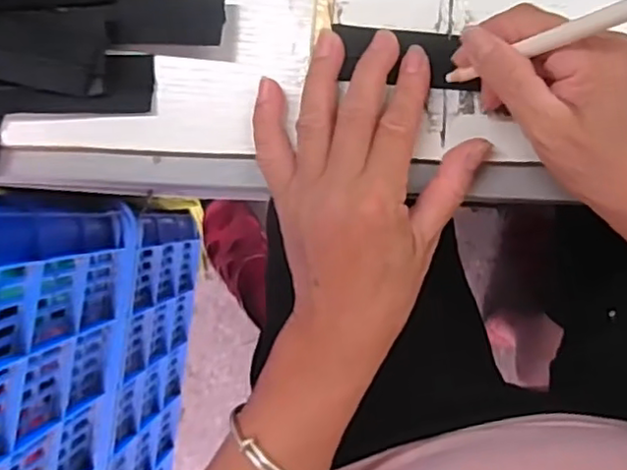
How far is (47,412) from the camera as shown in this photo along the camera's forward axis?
2.400 feet

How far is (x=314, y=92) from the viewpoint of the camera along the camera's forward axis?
32.4cm

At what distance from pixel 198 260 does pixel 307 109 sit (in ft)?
2.607

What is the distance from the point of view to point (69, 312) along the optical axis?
724mm

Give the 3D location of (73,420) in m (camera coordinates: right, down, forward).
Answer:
(-0.236, 0.183, 0.790)

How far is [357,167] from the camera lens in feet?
1.026

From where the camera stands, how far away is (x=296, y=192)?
0.331 m

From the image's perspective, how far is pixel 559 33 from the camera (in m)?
0.254

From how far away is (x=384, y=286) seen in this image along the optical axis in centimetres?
32.2

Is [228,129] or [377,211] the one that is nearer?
[377,211]

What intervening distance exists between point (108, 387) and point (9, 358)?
217 millimetres

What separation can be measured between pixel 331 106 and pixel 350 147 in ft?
0.082

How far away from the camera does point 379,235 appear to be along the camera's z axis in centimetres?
30.7

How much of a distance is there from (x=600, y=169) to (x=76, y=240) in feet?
1.871

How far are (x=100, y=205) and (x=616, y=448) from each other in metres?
0.599

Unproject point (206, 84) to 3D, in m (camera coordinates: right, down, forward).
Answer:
(-0.054, -0.081, 0.345)

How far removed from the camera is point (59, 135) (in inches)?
14.25

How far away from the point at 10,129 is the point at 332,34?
16.6 cm

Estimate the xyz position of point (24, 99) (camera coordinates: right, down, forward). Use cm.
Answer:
(-13.9, -7.1, 35.2)
